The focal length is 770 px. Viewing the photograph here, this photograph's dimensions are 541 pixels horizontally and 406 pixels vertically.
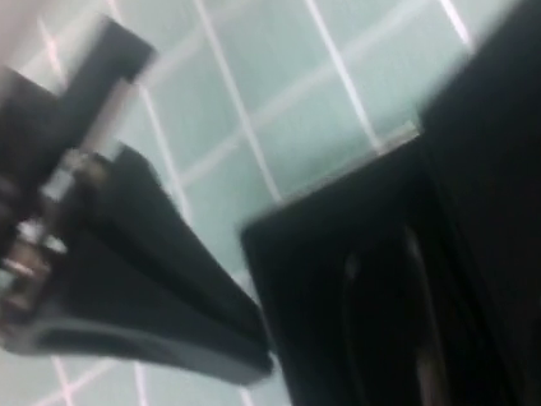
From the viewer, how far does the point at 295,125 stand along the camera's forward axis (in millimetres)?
305

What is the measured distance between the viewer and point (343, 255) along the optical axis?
23.2 cm

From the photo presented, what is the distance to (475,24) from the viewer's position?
26.9cm

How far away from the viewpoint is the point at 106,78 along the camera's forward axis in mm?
214

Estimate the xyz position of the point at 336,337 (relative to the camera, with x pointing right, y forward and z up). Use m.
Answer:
(0.020, 0.231, -0.041)

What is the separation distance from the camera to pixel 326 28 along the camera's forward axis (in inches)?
12.04

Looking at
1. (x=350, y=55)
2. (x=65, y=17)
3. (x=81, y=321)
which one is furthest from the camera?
(x=65, y=17)

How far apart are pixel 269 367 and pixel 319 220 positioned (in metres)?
0.048

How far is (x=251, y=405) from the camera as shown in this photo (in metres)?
0.279

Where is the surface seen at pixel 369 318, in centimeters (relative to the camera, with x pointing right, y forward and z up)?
(2.9, 22.5, -3.4)

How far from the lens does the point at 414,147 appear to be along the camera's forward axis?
0.723ft

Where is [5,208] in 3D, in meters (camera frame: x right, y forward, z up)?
(-0.068, 0.204, -0.002)

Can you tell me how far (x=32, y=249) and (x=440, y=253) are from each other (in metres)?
0.110

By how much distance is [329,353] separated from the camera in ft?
0.758

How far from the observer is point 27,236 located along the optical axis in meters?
0.207

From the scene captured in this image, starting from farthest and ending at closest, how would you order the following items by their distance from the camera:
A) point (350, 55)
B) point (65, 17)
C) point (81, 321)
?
point (65, 17) > point (350, 55) > point (81, 321)

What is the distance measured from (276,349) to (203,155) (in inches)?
4.46

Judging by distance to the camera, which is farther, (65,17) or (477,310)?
(65,17)

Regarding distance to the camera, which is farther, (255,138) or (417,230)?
(255,138)

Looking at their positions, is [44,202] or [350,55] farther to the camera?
[350,55]

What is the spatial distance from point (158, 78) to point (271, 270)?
0.142 metres

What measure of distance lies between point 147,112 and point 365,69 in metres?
0.108

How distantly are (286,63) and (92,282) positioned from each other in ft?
0.473
